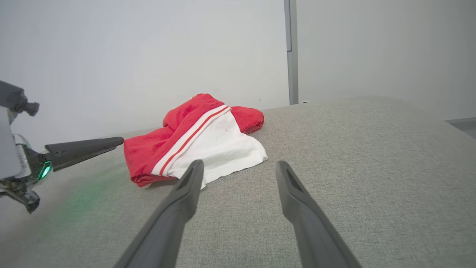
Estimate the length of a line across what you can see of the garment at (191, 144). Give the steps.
Real size ≈ 22.8 cm
Edge pixels: (129, 172), (262, 114)
Apparent size = √((262 − 129)² + (172 − 114)²) = 145 px
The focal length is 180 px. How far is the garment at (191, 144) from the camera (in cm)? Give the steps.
Distance from the camera = focal length × real size ÷ apparent size = 180 × 22.8 ÷ 145 = 28.3 cm
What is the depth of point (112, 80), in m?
0.621
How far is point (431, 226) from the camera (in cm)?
15.9
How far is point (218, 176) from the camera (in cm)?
25.5
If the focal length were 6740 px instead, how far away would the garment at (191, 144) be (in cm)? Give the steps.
Distance from the camera = focal length × real size ÷ apparent size = 6740 × 22.8 ÷ 145 = 1059.8 cm
